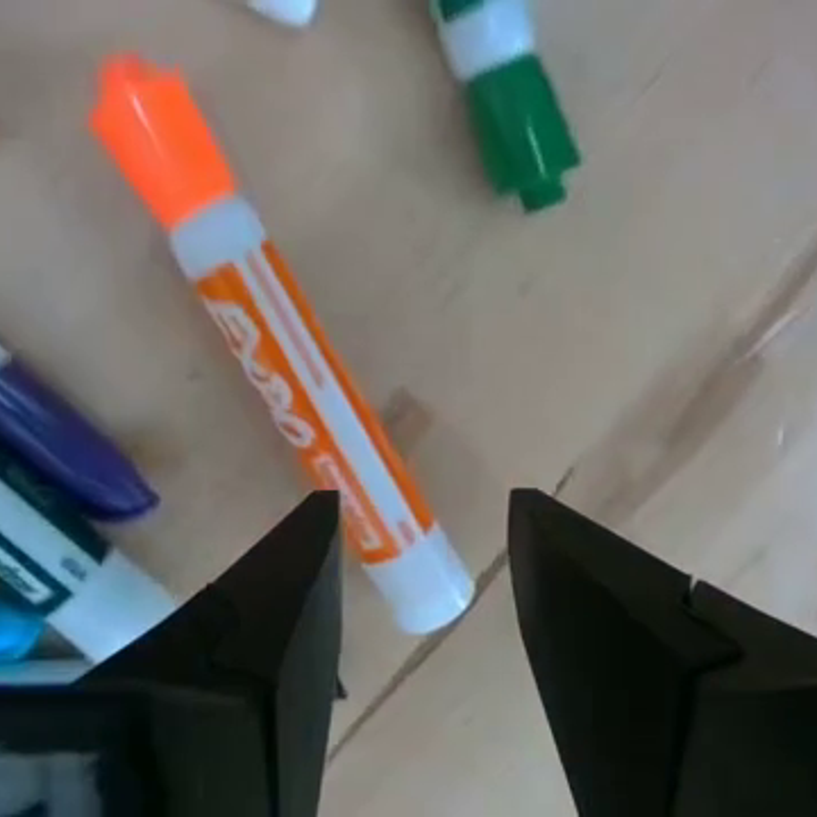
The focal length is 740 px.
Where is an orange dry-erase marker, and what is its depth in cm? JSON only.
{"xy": [150, 125], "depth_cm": 12.7}
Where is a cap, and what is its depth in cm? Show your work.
Location: (523, 132)
Opposite edges: (495, 68), (550, 205)
Apparent span = sqrt((550 - 495)^2 + (205 - 68)^2) = 148 px
Real span: about 2.8 cm
Distance from the camera = focal length * real span / apparent span = 740 * 2.8 / 148 = 14.0 cm
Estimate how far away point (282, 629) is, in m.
0.07
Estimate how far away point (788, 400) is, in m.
0.18
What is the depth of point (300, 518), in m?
0.09
